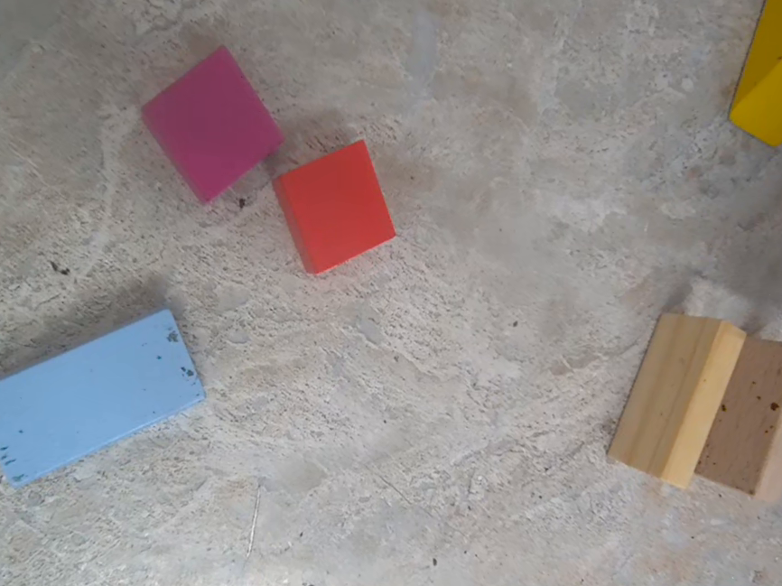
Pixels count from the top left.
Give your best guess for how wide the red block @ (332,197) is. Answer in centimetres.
3.2 cm.
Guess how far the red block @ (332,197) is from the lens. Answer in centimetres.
18.8 cm.
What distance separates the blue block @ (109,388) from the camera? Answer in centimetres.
17.9 cm.
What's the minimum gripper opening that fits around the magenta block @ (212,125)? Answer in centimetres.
3.1 cm.
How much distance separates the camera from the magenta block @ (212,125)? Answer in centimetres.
17.5 cm.
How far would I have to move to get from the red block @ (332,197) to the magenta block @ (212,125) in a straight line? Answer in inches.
1.6 in.
